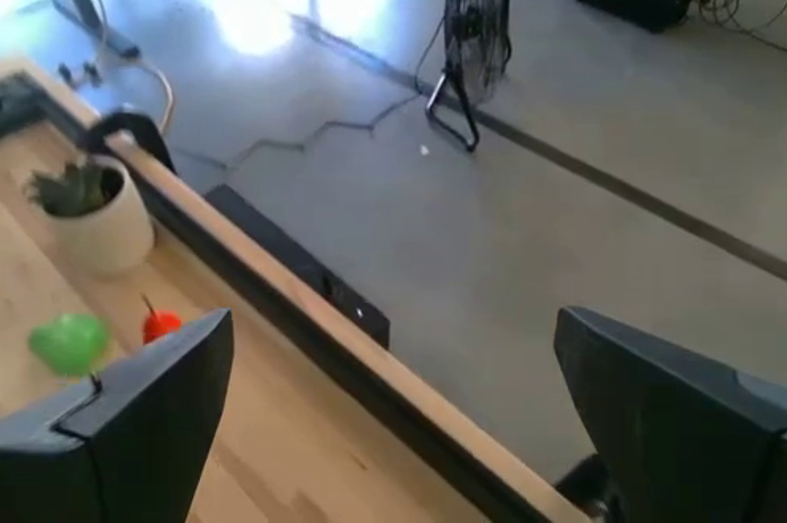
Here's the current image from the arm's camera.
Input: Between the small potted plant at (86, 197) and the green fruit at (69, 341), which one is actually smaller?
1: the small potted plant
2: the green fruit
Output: 2
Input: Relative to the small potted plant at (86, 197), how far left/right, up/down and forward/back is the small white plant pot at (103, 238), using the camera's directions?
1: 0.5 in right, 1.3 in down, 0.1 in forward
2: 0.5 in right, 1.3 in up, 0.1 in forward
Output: 1
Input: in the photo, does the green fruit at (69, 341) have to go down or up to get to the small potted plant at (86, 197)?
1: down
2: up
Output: 2
